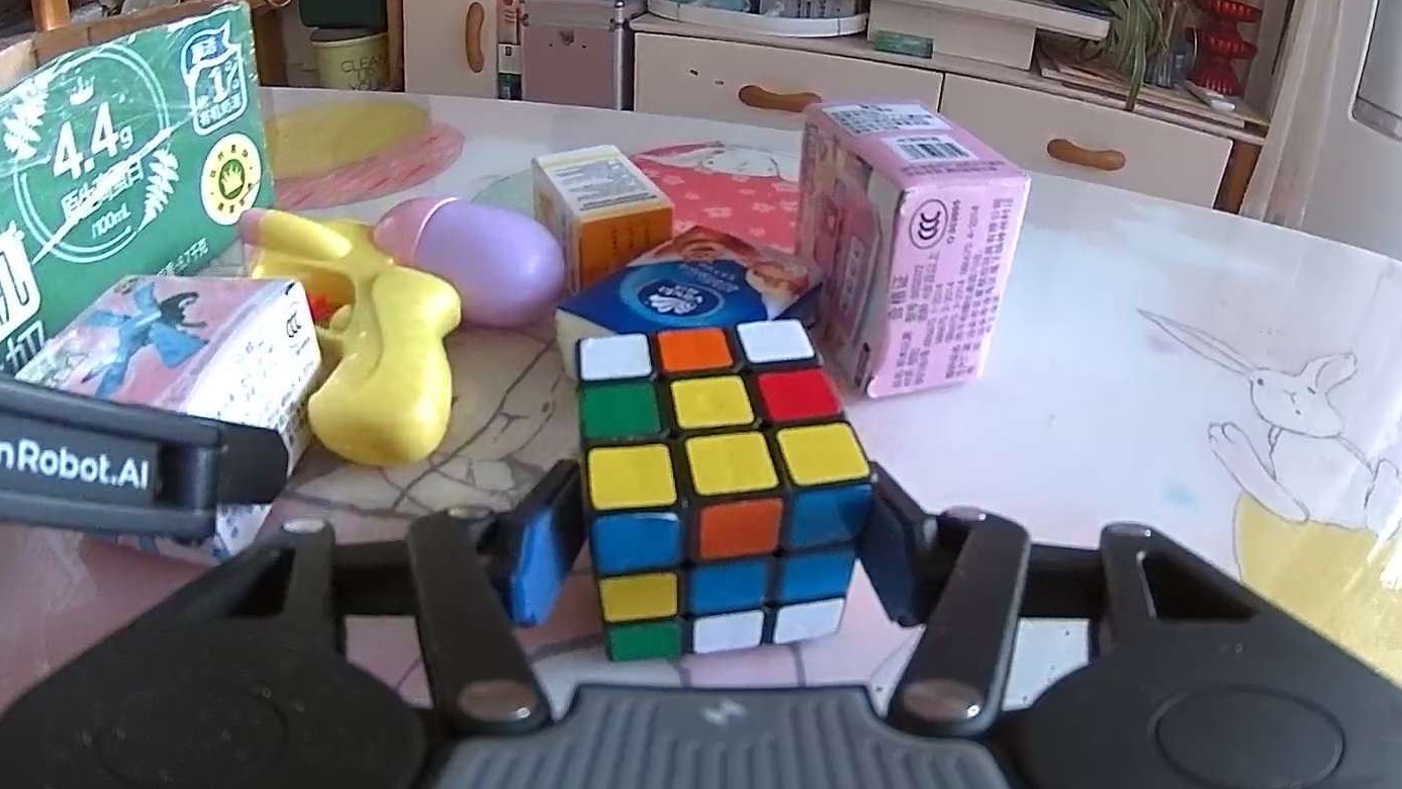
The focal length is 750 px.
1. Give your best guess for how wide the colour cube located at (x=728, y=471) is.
Around 4.2 centimeters.
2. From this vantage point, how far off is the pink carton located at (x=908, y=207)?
Around 19.6 centimeters.
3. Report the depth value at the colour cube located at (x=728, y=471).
Around 10.8 centimeters.
